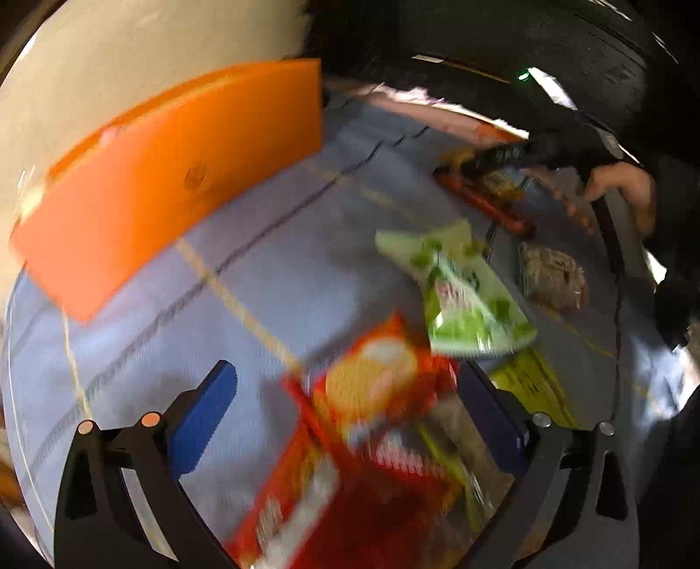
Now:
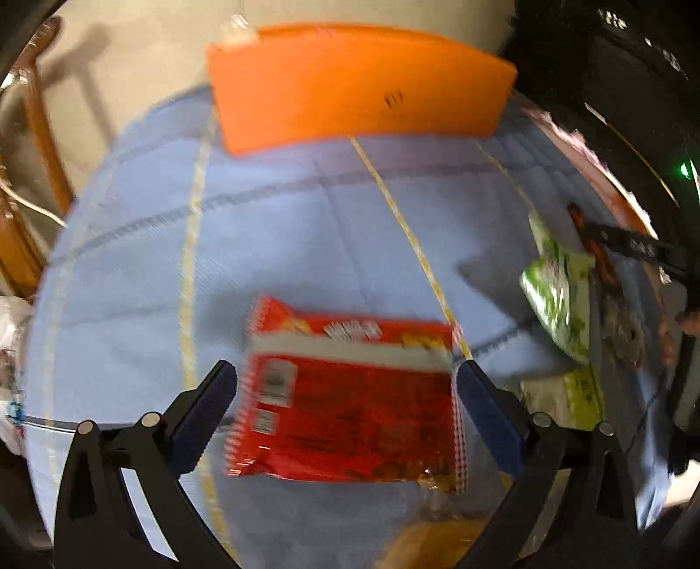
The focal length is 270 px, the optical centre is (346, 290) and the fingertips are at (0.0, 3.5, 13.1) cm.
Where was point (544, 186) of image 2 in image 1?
[396, 166]
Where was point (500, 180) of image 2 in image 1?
[344, 194]
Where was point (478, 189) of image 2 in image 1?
[322, 221]
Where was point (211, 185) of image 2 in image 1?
[84, 367]
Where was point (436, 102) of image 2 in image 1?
[244, 148]
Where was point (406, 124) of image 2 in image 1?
[226, 190]
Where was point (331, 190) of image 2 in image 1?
[171, 324]
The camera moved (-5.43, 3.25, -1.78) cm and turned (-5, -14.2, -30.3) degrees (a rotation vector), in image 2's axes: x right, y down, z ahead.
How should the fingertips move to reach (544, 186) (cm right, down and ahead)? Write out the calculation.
Same point in image 1: (396, 166)
Lens distortion: too large to triangulate
Depth by eye ≈ 19.5 cm
Right of the camera ≈ 19.3 cm
Down from the camera ≈ -10.1 cm
From the fingertips = (right, down, depth) - fingertips = (19.3, -10.1, 19.5) - (0.0, 3.5, 13.1) = (19.3, -13.6, 6.4) cm
Between the fingers? no
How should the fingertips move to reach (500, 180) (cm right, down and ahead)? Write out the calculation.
Same point in image 1: (344, 194)
Lens distortion: too large to triangulate
Depth by eye ≈ 20.0 cm
Right of the camera ≈ 14.0 cm
Down from the camera ≈ -9.9 cm
From the fingertips = (right, down, depth) - fingertips = (14.0, -9.9, 20.0) - (0.0, 3.5, 13.1) = (14.0, -13.4, 6.9) cm
Between the fingers? no
